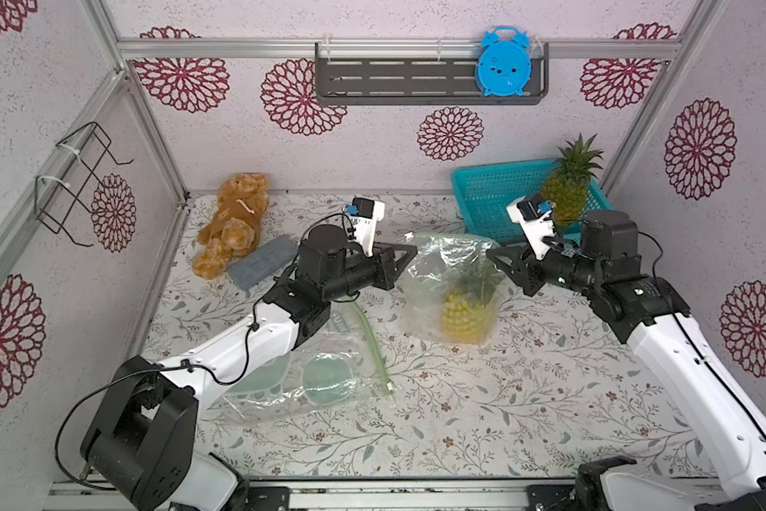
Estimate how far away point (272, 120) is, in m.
1.106
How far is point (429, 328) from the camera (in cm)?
97.6
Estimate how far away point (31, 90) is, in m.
0.736
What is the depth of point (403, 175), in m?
1.248
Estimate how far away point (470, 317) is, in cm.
86.1
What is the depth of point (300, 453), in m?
0.822
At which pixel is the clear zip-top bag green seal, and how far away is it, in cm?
(347, 363), 91.8 cm
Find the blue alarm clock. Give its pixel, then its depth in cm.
(504, 62), 90.4 cm
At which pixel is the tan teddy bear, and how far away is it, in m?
(231, 233), 0.946 m
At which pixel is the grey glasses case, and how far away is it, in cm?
(252, 269), 103.8 cm
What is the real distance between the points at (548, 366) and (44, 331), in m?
0.944
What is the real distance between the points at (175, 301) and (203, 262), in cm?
12.5
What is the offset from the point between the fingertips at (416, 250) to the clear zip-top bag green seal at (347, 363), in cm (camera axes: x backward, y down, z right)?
-13.5, 23.6, -12.9
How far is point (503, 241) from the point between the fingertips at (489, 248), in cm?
2.6
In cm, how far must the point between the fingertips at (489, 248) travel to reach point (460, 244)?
4.9
